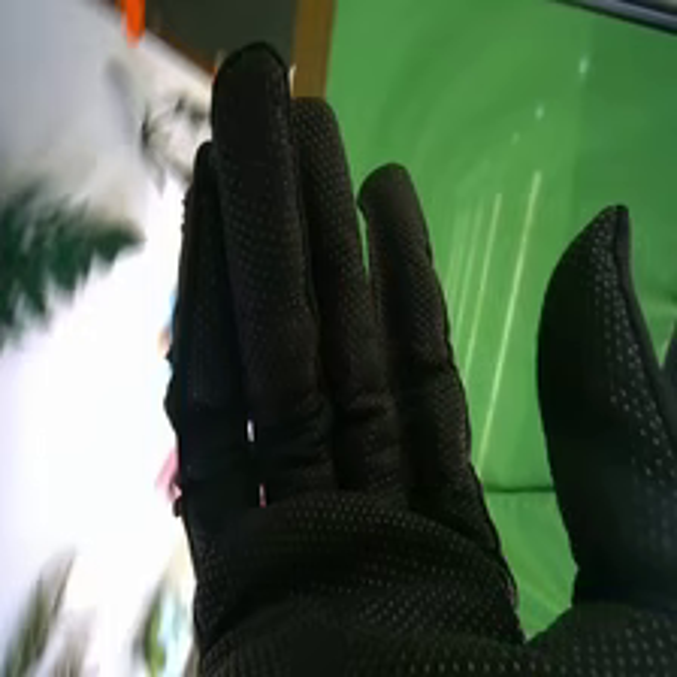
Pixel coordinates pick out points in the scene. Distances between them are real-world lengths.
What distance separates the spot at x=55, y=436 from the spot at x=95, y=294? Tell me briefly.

Just about 4.6 centimetres.

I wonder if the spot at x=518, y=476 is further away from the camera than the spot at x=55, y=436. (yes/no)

yes

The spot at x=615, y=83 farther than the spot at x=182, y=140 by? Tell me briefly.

Looks like 82.3 centimetres.

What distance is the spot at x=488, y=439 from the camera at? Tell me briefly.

About 132.8 centimetres from the camera.

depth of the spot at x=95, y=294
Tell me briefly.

Depth: 19.0 centimetres.

